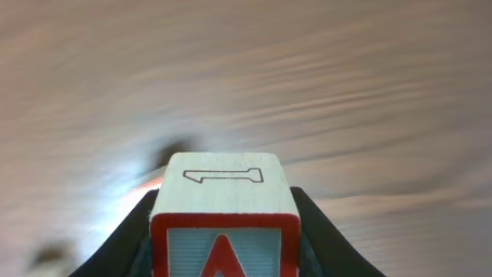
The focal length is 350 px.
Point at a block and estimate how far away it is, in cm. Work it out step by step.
Pixel: (224, 214)
Edges: (150, 218), (298, 218)
Size in pixels = 298 - 150 = 148 px
Real size ≈ 3.0 cm
Distance = focal length * real size / size in pixels = 350 * 3.0 / 148 = 7.1 cm
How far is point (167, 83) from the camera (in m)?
0.25
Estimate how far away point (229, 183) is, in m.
0.08
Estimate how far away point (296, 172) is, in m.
0.24
